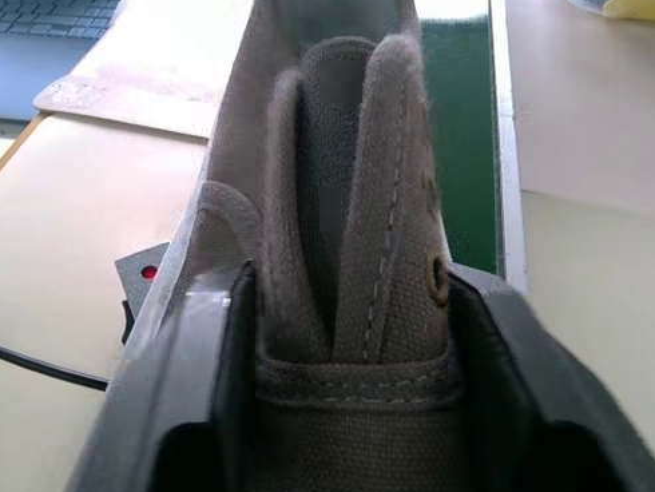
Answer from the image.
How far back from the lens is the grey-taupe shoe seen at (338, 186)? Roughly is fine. 0.08 metres
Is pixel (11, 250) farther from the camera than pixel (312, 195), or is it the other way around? pixel (11, 250)
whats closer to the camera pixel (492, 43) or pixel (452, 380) pixel (452, 380)
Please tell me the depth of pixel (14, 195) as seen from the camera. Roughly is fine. 0.27 metres
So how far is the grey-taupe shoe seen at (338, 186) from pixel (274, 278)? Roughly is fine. 0.02 metres
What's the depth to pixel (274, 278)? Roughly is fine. 0.08 metres
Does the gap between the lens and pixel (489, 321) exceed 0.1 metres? no
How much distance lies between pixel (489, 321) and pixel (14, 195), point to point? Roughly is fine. 0.27 metres
